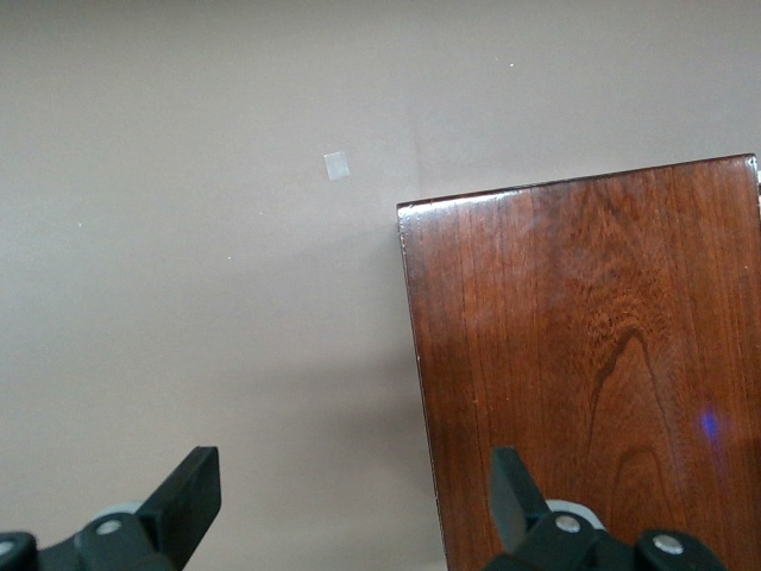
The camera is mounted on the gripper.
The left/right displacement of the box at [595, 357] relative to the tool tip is 16.5 cm right.
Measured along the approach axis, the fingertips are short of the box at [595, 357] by 17.3 cm.
